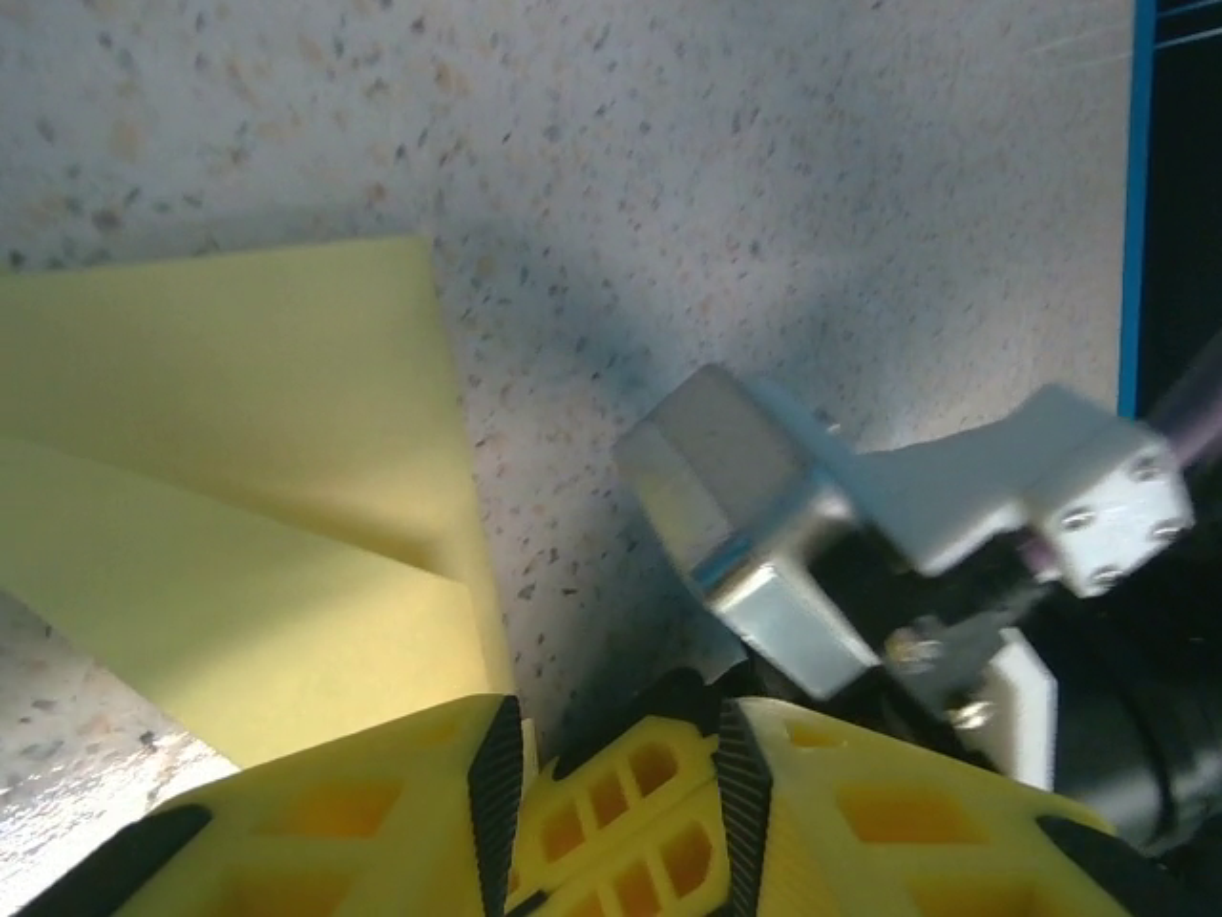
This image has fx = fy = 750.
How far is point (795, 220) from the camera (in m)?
0.21
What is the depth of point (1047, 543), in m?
0.09
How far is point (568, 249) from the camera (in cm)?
15.7
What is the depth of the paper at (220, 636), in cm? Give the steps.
True size ≈ 3.4 cm
Opposite edges: (191, 725), (261, 517)
Apparent size = √((261 - 191)² + (725 - 517)²) = 219 px
Depth = focal length × true size / apparent size = 750 × 3.4 / 219 = 11.6 cm
